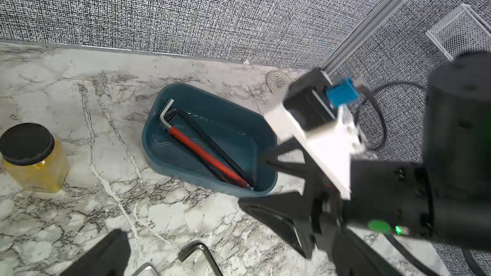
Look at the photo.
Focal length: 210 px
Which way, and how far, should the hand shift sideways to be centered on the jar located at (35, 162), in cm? 20.2 centimetres left, more or less.
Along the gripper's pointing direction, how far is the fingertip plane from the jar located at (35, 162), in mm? The jar located at (35, 162) is 120 millimetres ahead.
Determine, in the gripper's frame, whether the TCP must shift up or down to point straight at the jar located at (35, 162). Move the gripper down.
